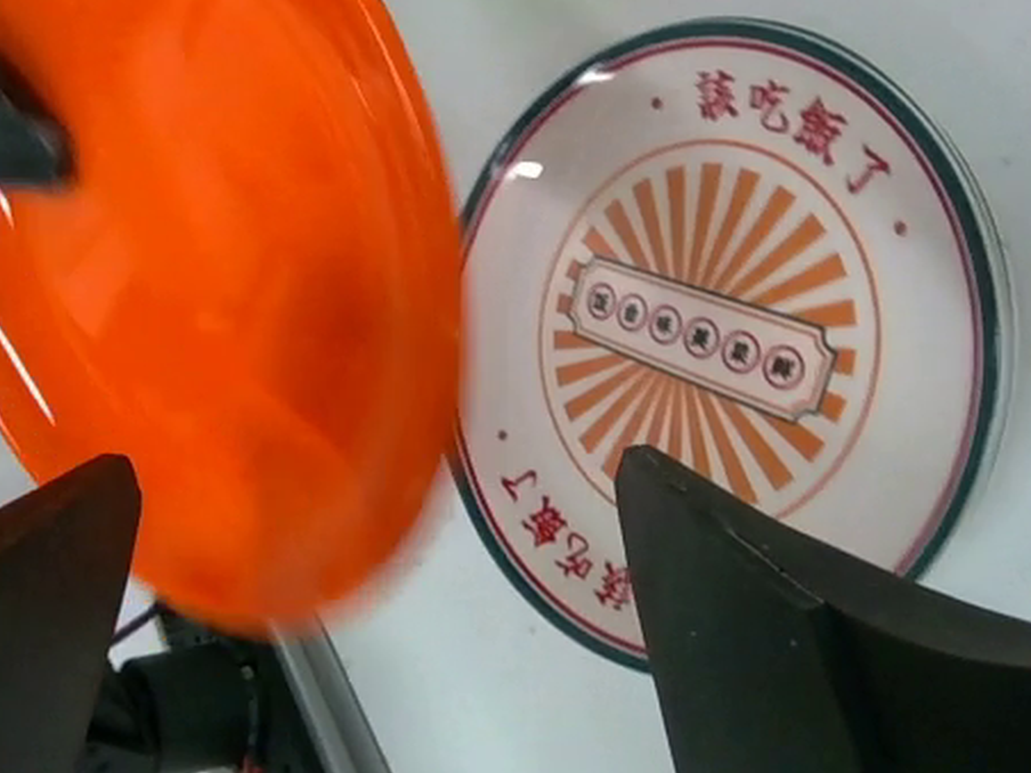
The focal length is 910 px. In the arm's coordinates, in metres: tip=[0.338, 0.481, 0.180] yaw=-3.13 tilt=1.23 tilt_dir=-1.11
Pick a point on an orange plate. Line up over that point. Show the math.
Orange plate: at (229, 311)
Spot straight below the gripper: (376, 467)
Offset right in the image: about -0.030 m
Offset up in the image: about 0.029 m
Image right, in the arm's axes = (cos(yaw), sin(yaw)) = (cos(-3.13), sin(-3.13)) = (-1.000, -0.012)
Image up, in the arm's axes = (-sin(yaw), cos(yaw)) = (0.012, -1.000)
Move = offset right * image right + offset up * image up = -0.030 * (-1.000, -0.012) + 0.029 * (0.012, -1.000) = (0.030, -0.029) m
Target = tip + move = (0.338, 0.481) + (0.030, -0.029) = (0.368, 0.452) m
Length of the move = sqrt(0.030^2 + (-0.029)^2) = 0.042 m
Lined up to begin with (within 0.02 m)? 0.042 >= 0.02, so no
